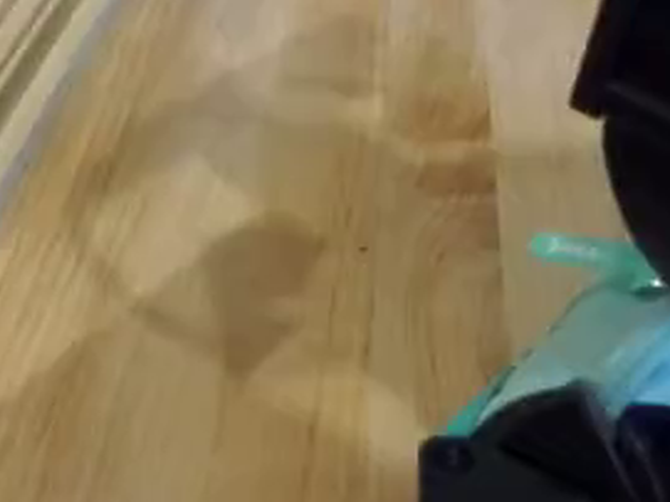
How far away from the viewer does pixel (x=132, y=201) sit?
(A) 1.070 m
(B) 0.189 m
(C) 0.600 m
(D) 0.337 m
(D)
Range to pixel (x=265, y=488)?
(A) 0.434 m
(B) 0.257 m
(B)
From where the camera stands, is pixel (x=260, y=246) or pixel (x=396, y=463) closer?
(A) pixel (x=396, y=463)
(B) pixel (x=260, y=246)
(A)
What's the camera's distance to pixel (x=458, y=273)?
(A) 0.517 m
(B) 0.833 m
(C) 0.199 m
(D) 0.321 m
(D)
Between pixel (x=132, y=201) and pixel (x=394, y=1), how far is it?
(A) 0.067 m
(B) 0.111 m
(C) 0.182 m
(D) 0.041 m
(C)
